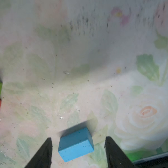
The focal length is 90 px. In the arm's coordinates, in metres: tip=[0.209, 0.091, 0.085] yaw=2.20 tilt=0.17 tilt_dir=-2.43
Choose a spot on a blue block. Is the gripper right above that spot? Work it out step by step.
Blue block: pixel (75, 144)
Going straight down, the gripper lands at: (77, 103)
Gap right in the picture ~ -0.002 m
Gap up in the picture ~ -0.055 m
Picture right, in the arm's axes = (cos(yaw), sin(yaw)) = (cos(2.20), sin(2.20)) = (-0.589, 0.808)
Picture up, in the arm's axes = (-sin(yaw), cos(yaw)) = (-0.808, -0.589)
Move = gap right * picture right + gap up * picture up = -0.002 * (-0.589, 0.808) + (-0.055) * (-0.808, -0.589) = (0.046, 0.031) m
Target = tip + move = (0.209, 0.091) + (0.046, 0.031) = (0.255, 0.122) m
Length of the move = sqrt(0.046**2 + 0.031**2) = 0.055 m
Lined up (within 0.02 m)? 0.055 >= 0.02, so no
